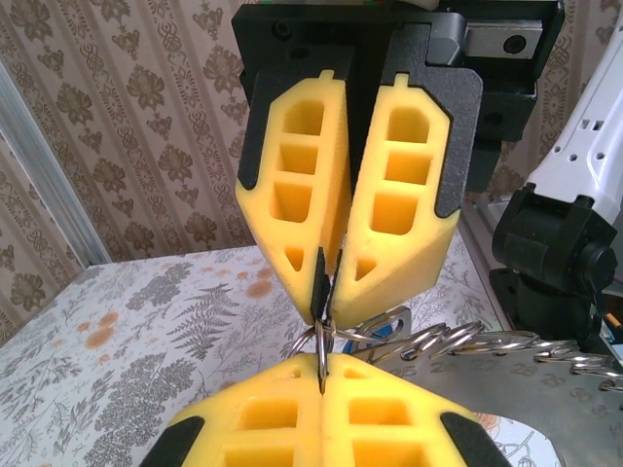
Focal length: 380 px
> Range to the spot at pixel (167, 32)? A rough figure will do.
Approximately 0.58 metres.
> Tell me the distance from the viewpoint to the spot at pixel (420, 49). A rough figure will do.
About 0.10 metres from the camera.
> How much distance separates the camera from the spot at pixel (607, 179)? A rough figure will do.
Somewhere near 0.30 metres.
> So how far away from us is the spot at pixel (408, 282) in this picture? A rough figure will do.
Approximately 0.10 metres.
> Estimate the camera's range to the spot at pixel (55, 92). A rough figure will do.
Depth: 0.65 metres.
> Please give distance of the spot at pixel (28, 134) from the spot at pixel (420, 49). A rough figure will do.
0.81 metres
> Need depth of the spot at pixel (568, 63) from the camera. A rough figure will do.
Somewhere near 0.54 metres.
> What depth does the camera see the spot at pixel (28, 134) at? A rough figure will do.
It's 0.68 metres away.
